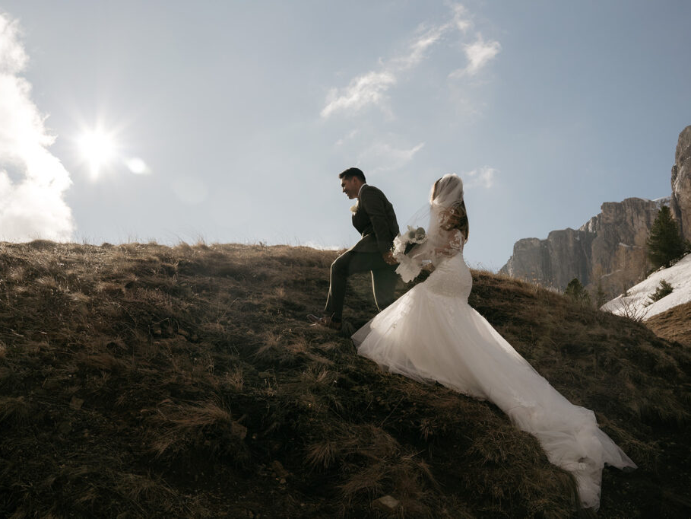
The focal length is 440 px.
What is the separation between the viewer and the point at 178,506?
2732mm

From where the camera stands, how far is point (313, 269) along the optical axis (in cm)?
902

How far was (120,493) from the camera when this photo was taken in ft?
8.79

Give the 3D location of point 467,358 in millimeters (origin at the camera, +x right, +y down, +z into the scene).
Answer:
(1254, 1014, 4496)

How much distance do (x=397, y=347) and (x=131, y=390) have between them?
2.67 meters

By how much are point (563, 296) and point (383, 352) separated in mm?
6545

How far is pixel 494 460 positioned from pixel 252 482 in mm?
1930

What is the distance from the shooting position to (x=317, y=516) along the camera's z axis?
2.91m

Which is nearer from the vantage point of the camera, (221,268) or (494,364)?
(494,364)

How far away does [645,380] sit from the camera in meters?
5.95

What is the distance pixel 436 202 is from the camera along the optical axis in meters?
5.01

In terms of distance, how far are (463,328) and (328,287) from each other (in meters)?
3.82

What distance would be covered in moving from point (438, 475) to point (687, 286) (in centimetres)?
2090

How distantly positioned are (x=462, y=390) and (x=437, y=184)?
2.30 m

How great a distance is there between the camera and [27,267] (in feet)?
19.6

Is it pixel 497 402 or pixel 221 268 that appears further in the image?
pixel 221 268

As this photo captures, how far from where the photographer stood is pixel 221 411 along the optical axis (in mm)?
3459

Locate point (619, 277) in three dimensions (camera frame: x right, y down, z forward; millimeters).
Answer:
(40722, 2675, 64488)

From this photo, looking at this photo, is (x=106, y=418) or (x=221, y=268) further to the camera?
(x=221, y=268)

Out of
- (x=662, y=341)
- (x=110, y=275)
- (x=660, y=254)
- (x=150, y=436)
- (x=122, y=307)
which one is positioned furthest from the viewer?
(x=660, y=254)

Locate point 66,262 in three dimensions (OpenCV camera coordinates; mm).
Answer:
(-4175, 53, 6680)

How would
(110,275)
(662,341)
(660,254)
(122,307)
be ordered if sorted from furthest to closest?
(660,254), (662,341), (110,275), (122,307)

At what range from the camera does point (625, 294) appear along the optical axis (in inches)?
995
